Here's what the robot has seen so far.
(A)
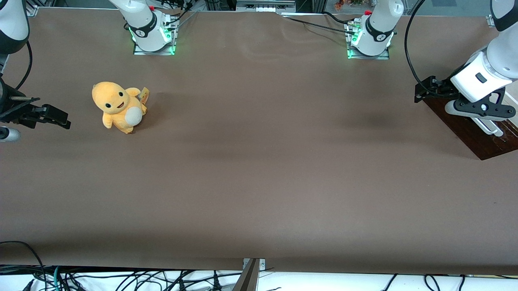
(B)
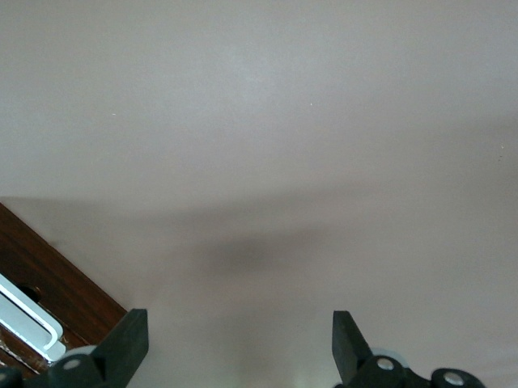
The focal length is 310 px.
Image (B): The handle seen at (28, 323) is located 410 mm from the end effector's fingertips.
